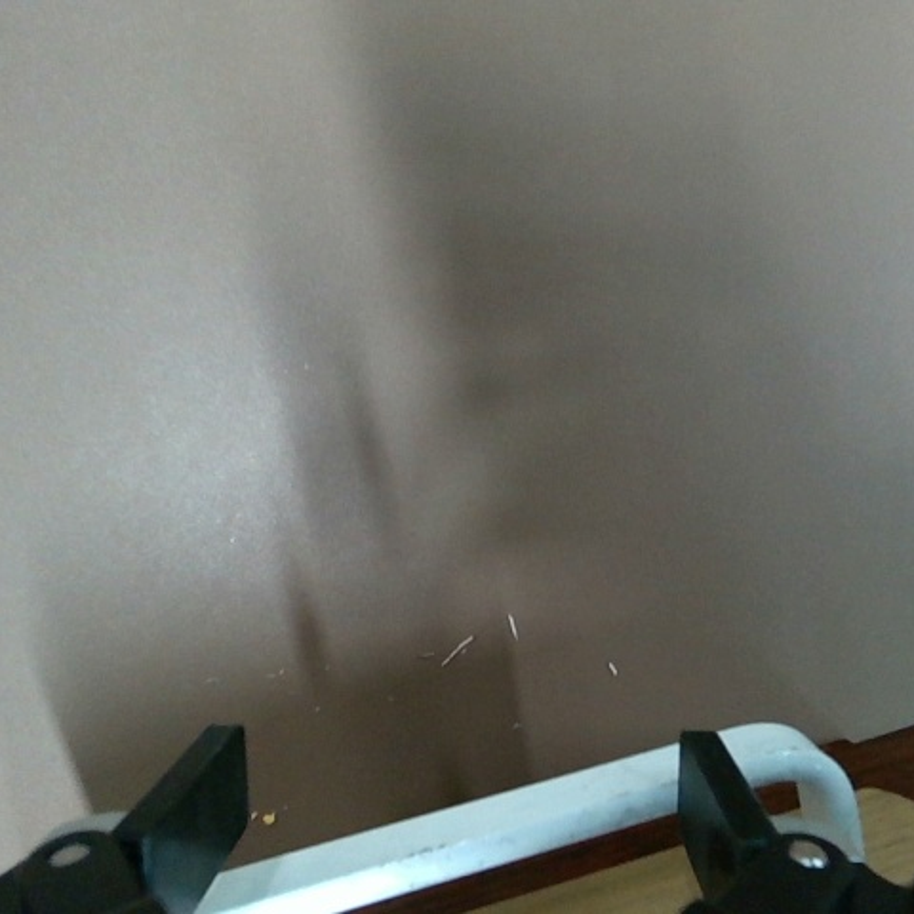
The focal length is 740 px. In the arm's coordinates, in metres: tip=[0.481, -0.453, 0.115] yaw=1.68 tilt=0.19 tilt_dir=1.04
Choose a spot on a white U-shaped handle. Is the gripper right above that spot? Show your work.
White U-shaped handle: pixel (522, 821)
Spot straight below the gripper: (431, 563)
Error right in the picture ≈ 0.011 m
Error up in the picture ≈ -0.009 m
Picture right, in the arm's axes = (cos(yaw), sin(yaw)) = (cos(1.68), sin(1.68)) = (-0.109, 0.994)
Picture up, in the arm's axes = (-sin(yaw), cos(yaw)) = (-0.994, -0.109)
Move = error right · picture right + error up · picture up = 0.011 · (-0.109, 0.994) + (-0.009) · (-0.994, -0.109) = (0.008, 0.012) m
New position = tip + move = (0.481, -0.453) + (0.008, 0.012) = (0.489, -0.441) m
Length of the move = √(0.008² + 0.012²) = 0.014 m
Lined up (within 0.02 m)? 0.014 < 0.02, so yes
